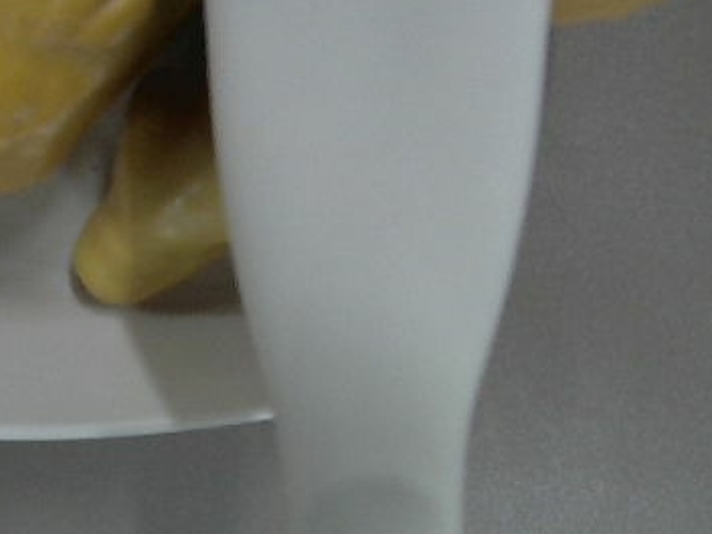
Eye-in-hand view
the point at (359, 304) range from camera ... 109mm
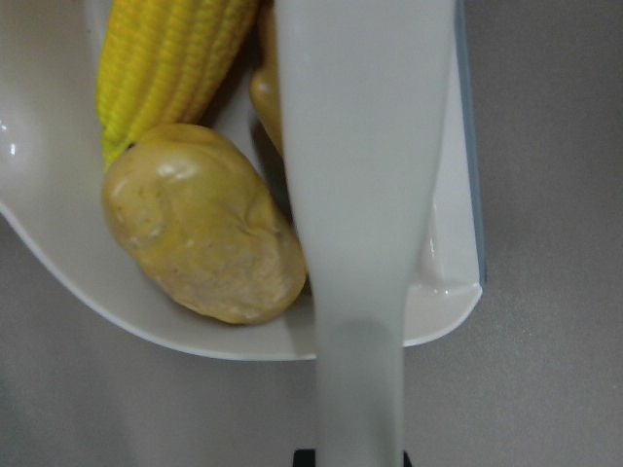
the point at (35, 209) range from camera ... 177mm
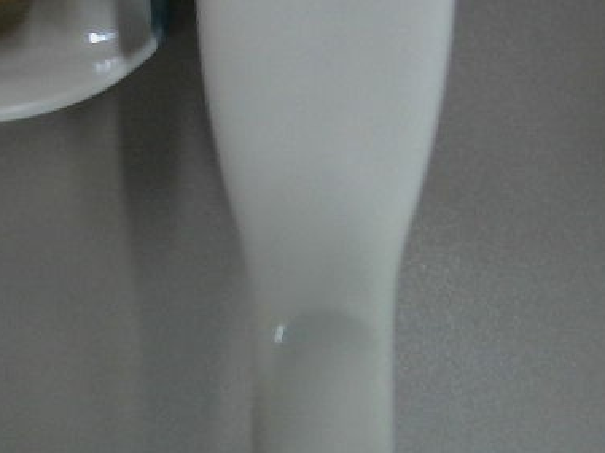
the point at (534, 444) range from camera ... 251mm
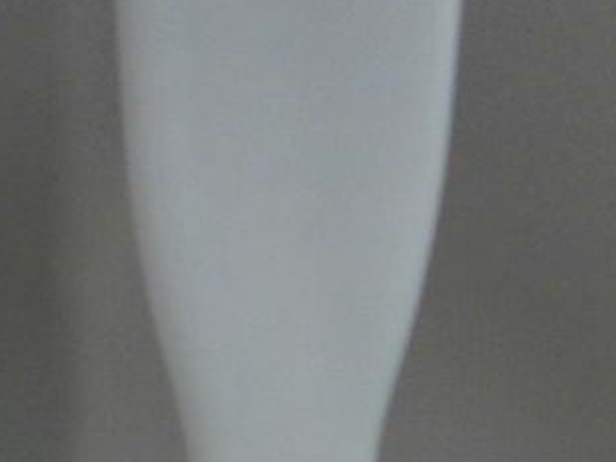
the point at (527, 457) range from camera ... 357mm
